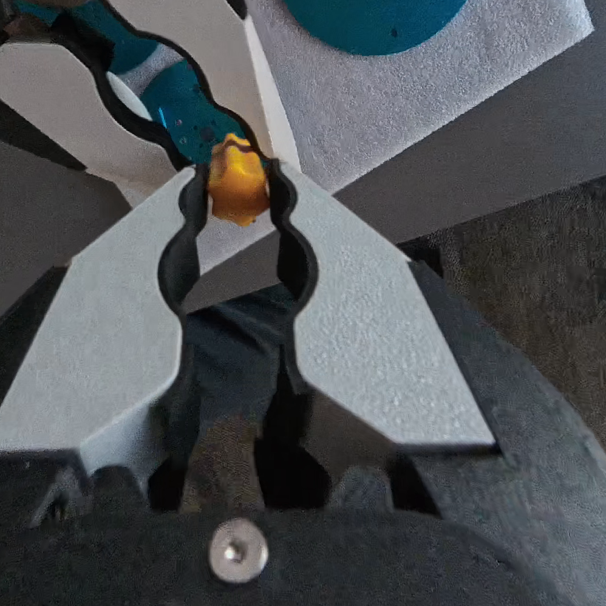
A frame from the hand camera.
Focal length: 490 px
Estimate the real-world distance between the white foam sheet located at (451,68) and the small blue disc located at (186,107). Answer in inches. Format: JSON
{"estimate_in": 6.0}
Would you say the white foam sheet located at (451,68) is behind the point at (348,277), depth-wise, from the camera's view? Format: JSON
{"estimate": true}
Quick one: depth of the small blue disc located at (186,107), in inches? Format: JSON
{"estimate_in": 9.5}
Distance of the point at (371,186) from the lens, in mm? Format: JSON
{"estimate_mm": 292}
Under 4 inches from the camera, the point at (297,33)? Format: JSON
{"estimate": false}
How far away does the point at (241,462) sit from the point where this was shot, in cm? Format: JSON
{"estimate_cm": 127.5}
